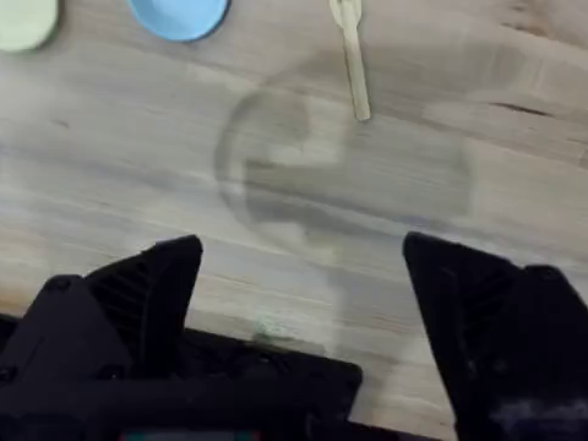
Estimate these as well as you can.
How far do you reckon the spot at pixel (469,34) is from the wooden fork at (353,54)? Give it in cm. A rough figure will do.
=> 10 cm
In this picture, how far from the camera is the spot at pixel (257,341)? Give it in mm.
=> 445 mm
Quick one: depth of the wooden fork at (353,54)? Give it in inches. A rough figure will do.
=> 14 in
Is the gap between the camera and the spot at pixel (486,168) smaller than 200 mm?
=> no
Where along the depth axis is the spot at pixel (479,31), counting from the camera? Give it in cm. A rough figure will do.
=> 36 cm
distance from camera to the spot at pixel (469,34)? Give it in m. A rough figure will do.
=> 0.36 m
